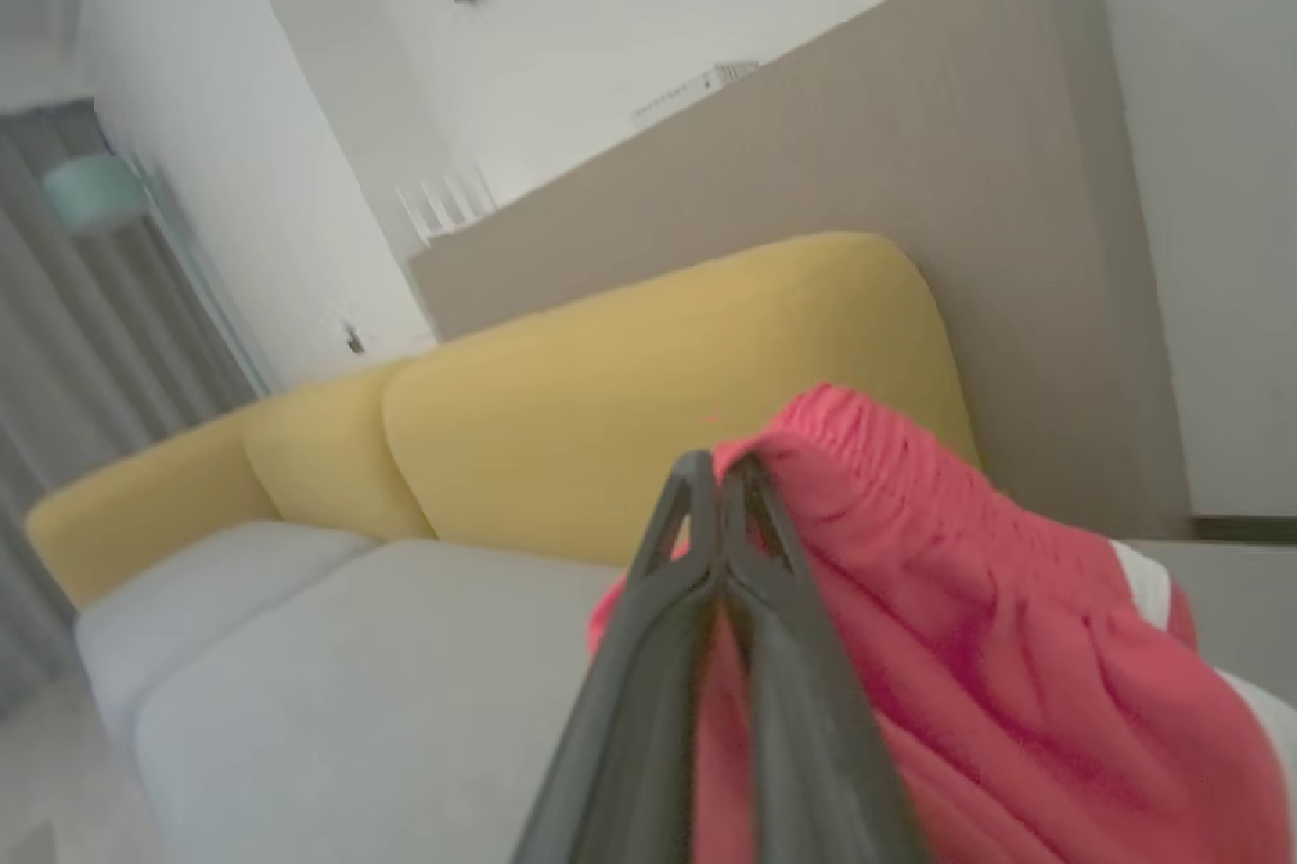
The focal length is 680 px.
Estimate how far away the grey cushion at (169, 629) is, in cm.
147.2
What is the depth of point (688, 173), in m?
1.01
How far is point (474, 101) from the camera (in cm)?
162.7
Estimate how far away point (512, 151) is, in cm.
162.4
